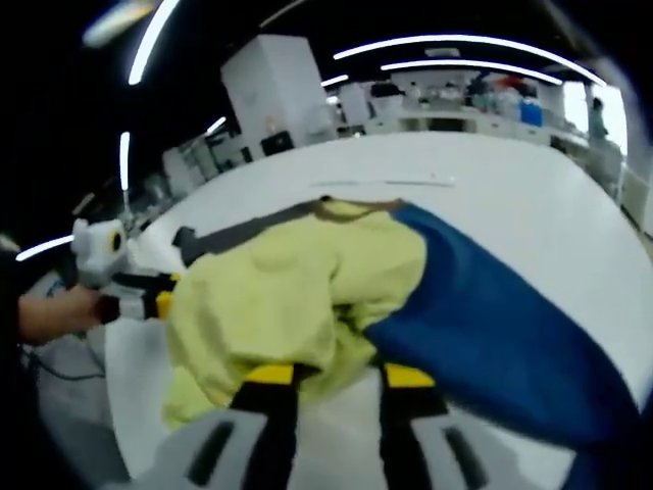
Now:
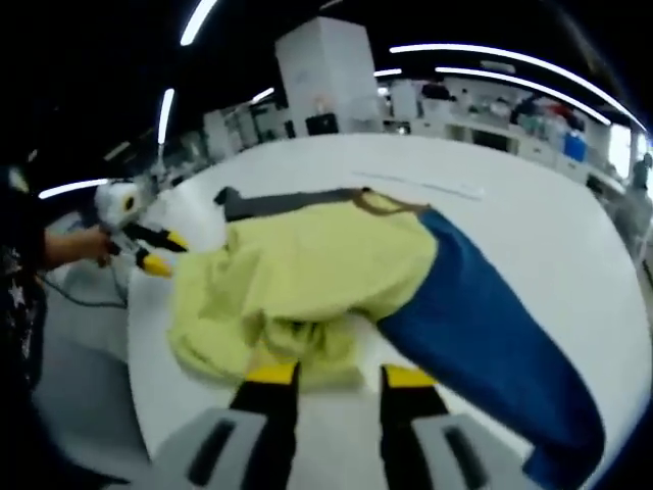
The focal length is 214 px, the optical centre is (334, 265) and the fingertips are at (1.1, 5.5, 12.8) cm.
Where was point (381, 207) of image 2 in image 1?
[346, 213]
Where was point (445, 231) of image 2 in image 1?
[424, 222]
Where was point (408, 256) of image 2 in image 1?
[393, 256]
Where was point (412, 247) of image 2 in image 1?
[395, 246]
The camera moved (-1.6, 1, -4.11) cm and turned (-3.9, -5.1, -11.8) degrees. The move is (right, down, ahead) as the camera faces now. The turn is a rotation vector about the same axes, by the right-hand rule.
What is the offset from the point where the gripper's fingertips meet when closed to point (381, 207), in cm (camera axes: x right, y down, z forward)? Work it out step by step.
In image 1: (346, 213)
Lens distortion: small
With the camera's turn undone = (346, 213) rotated by (3.9, 5.1, 11.8) degrees = (378, 202)
Parallax in y = 202 - 207 = -5 px, too small to triangulate
Depth by eye ≈ 31.3 cm
Right of the camera ≈ 7.0 cm
Down from the camera ≈ -8.8 cm
Offset = (right, down, depth) - fingertips = (7.0, -8.8, 31.3) - (1.1, 5.5, 12.8) = (5.9, -14.3, 18.5) cm
Between the fingers? no
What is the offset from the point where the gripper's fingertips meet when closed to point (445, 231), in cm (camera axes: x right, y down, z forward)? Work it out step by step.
In image 1: (424, 222)
Lens distortion: too large to triangulate
Depth by eye ≈ 24.5 cm
Right of the camera ≈ 14.1 cm
Down from the camera ≈ -4.4 cm
Offset = (right, down, depth) - fingertips = (14.1, -4.4, 24.5) - (1.1, 5.5, 12.8) = (13.0, -9.9, 11.7) cm
Between the fingers? no
